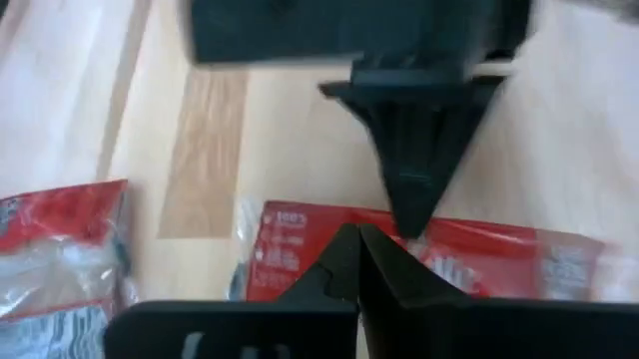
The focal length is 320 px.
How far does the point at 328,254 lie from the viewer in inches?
3.13

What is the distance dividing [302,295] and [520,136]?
0.169 metres

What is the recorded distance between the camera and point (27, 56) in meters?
0.252

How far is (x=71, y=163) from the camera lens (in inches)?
8.33

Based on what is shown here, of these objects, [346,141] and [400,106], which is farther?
[346,141]

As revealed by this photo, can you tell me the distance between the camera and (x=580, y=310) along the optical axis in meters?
0.034

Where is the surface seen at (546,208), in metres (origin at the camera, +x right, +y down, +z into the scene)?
(0.114, 0.014, 0.163)

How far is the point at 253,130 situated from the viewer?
0.665 feet

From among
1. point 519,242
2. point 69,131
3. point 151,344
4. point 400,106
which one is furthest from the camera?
point 69,131

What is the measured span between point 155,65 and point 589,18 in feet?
0.935

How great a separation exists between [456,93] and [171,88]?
187 millimetres

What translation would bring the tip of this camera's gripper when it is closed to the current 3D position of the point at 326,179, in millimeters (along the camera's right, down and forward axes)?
(-7, -20, 76)

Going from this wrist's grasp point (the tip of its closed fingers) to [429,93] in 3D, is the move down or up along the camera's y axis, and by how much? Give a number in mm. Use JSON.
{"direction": "up", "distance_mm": 52}

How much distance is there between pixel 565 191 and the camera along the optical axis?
16.4 cm

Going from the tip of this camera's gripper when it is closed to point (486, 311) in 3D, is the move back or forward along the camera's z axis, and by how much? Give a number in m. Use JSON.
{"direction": "back", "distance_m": 0.074}

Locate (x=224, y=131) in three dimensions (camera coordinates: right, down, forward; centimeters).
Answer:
(-6.1, -3.2, 20.5)

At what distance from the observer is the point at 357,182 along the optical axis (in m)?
0.182

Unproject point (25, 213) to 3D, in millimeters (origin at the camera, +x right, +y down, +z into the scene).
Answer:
(-173, 19, 189)

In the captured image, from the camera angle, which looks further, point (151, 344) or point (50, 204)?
point (50, 204)

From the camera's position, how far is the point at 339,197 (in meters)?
0.180

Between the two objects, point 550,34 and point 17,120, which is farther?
point 17,120

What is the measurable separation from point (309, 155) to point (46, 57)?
0.747ft

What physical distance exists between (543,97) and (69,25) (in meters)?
0.346

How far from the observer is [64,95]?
0.765 feet

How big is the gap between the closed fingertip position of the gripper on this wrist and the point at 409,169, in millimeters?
50

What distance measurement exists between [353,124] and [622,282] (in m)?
0.151

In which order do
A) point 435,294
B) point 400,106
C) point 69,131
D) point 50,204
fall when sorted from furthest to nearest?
point 69,131, point 50,204, point 400,106, point 435,294
